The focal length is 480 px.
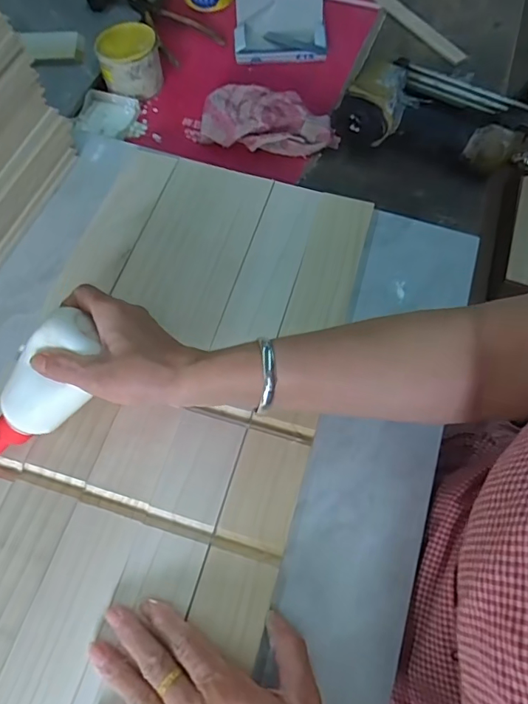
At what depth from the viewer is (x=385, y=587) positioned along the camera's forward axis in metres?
0.385

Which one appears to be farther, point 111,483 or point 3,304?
point 3,304

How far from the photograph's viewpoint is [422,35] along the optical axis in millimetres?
699

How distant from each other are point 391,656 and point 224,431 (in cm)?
21.5

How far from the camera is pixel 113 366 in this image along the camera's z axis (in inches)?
13.46

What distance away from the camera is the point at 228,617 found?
0.369 m

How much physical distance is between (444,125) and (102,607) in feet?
1.979

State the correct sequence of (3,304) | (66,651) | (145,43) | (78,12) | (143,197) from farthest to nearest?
(78,12) > (145,43) > (143,197) > (3,304) > (66,651)

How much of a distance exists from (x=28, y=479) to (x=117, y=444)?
79 mm

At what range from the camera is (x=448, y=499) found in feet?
1.341

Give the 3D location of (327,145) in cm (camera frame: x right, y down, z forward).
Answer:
(7.7, -25.2, 58.4)

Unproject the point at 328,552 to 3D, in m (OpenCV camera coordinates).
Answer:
(0.052, 0.161, 0.388)

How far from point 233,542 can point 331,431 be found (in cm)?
12.3

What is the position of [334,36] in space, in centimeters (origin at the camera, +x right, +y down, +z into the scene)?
(10.4, -46.5, 70.4)

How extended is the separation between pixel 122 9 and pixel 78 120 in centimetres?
23.6

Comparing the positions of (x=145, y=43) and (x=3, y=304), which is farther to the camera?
(x=145, y=43)

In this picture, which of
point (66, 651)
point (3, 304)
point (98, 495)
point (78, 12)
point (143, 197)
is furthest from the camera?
point (78, 12)

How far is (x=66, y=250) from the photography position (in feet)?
1.671

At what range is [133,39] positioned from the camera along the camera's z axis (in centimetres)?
60.5

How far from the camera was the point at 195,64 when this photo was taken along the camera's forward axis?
0.681m

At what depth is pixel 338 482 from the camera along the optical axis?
1.338 feet

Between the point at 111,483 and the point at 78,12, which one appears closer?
the point at 111,483

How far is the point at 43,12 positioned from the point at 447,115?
0.602 meters
